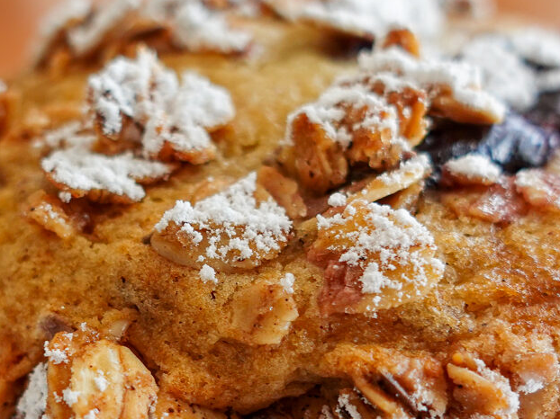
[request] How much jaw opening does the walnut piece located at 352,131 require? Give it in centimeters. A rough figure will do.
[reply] around 1 centimeter
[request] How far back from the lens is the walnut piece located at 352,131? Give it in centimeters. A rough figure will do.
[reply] around 13 centimeters
